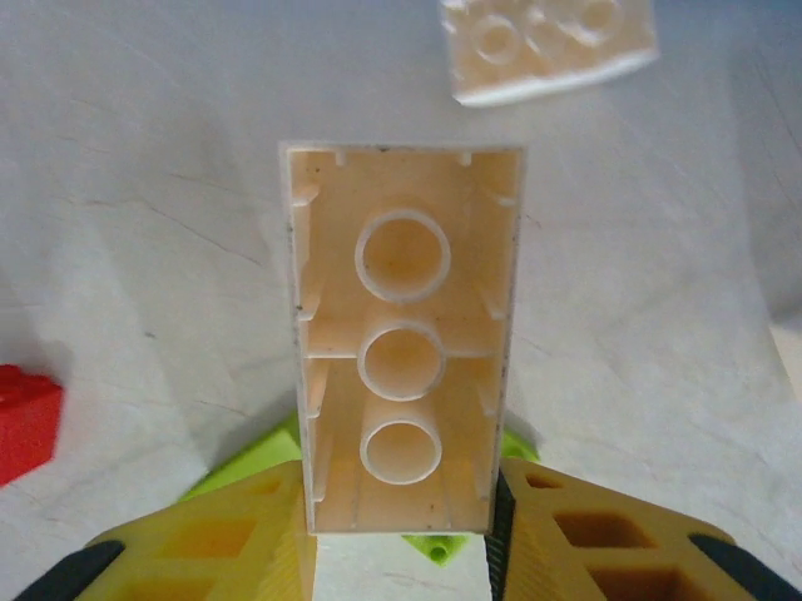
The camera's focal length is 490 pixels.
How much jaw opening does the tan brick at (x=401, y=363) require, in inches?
1.2 in.
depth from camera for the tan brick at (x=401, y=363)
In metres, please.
0.072 m.
